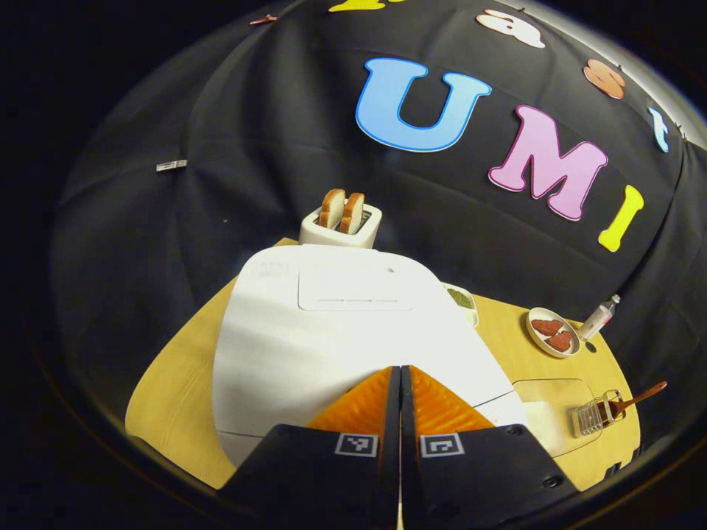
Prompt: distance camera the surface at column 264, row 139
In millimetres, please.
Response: 533 mm

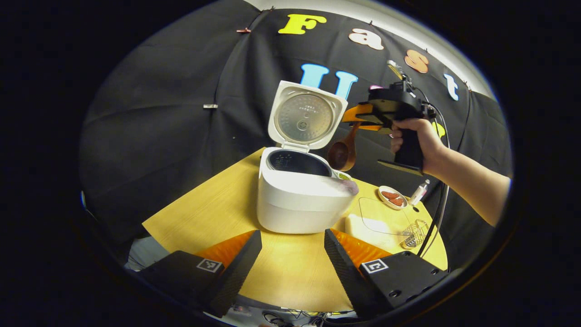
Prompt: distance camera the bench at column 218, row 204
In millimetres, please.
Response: 385 mm

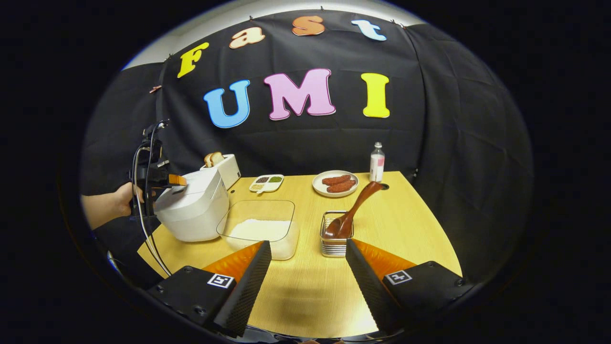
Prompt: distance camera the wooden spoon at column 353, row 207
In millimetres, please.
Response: 332 mm

